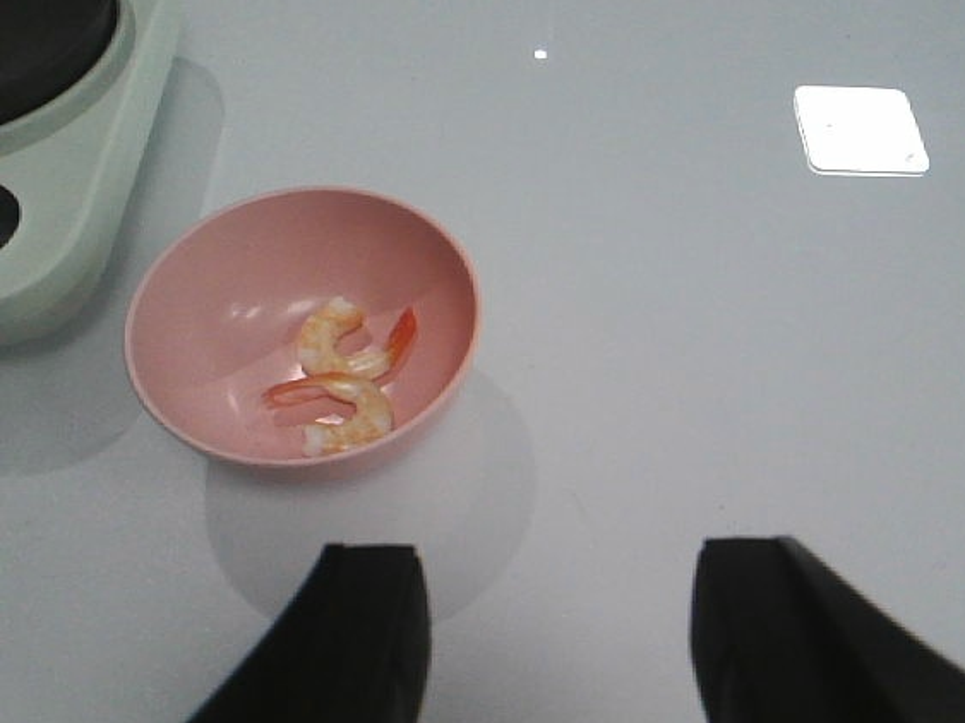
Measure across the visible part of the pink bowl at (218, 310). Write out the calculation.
True size ≈ 13.1 cm
Edge pixels: (125, 328), (477, 328)
Apparent size = 477 − 125 = 352 px
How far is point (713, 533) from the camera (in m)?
0.350
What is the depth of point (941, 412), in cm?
38.8
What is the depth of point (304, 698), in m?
0.079
